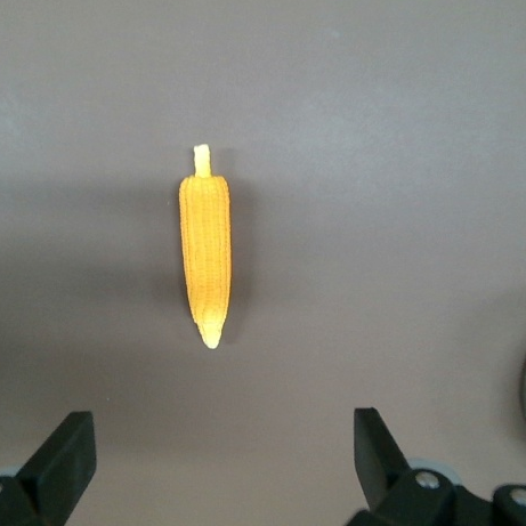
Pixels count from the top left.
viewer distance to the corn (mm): 432
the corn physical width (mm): 49
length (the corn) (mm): 211
